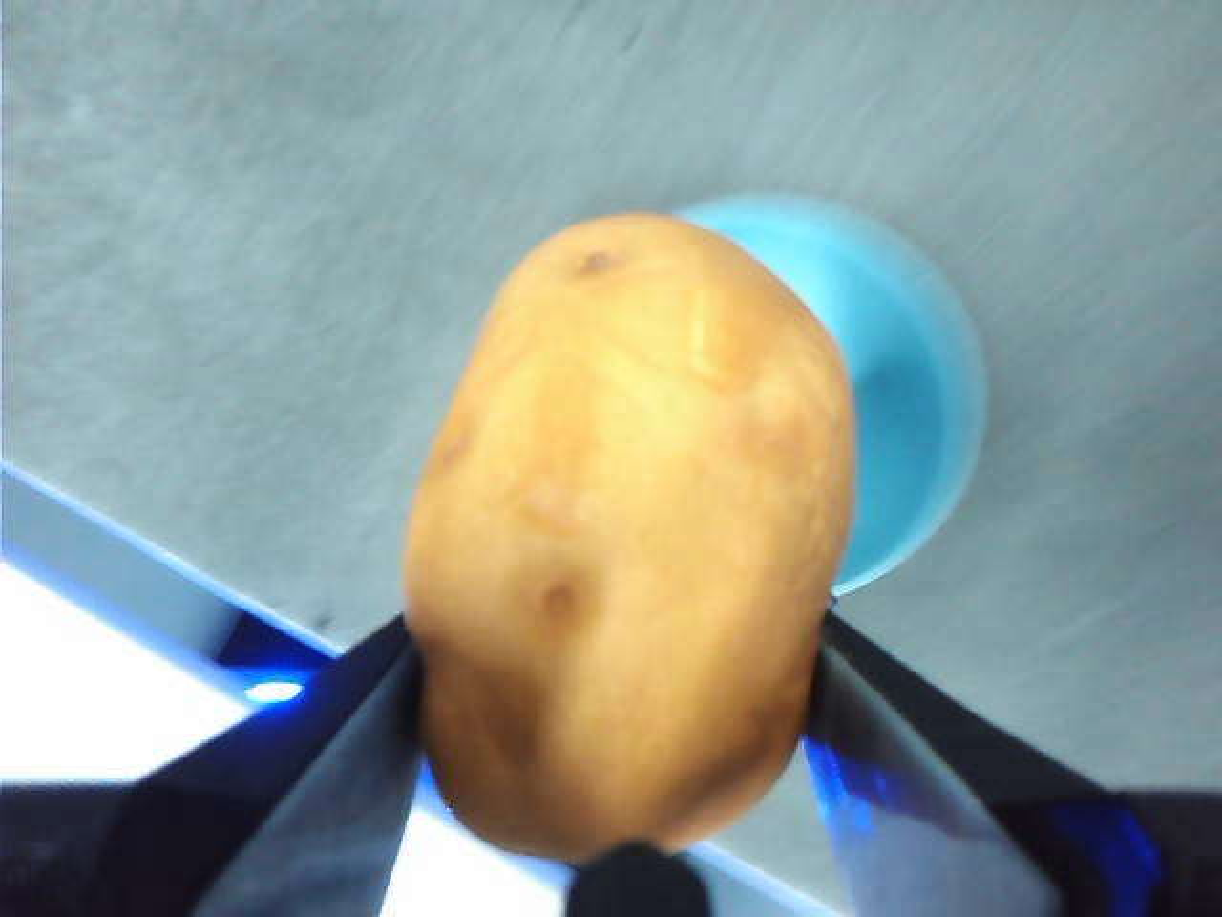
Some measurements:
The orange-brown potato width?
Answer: roughly 0.053 metres
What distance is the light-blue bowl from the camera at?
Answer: Around 0.264 metres.
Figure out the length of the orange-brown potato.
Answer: I'd put the orange-brown potato at 0.080 metres.
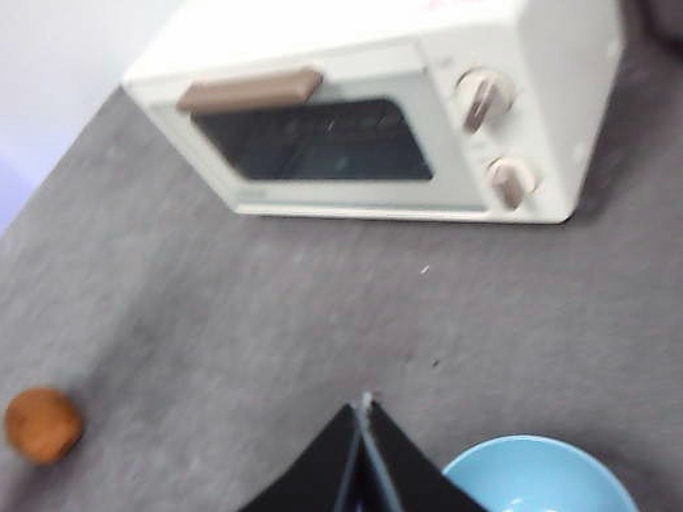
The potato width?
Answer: roughly 0.073 metres
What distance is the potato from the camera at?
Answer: Around 0.544 metres.
